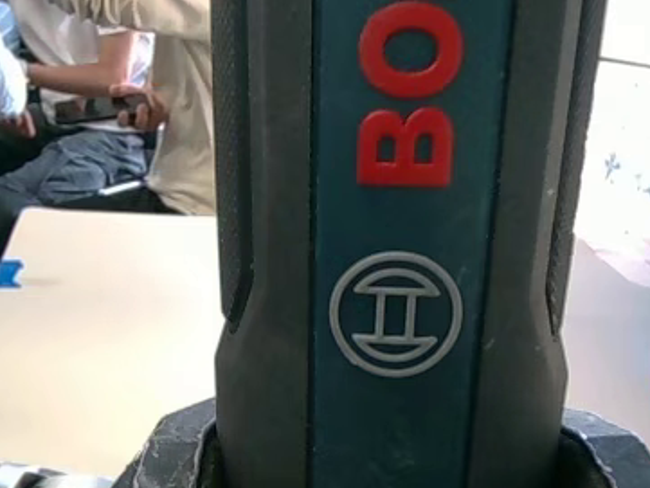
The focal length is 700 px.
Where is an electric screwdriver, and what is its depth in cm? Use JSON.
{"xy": [406, 54], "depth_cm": 5.7}
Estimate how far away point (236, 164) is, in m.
0.063
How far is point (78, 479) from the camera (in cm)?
24.3
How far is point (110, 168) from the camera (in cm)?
149.5
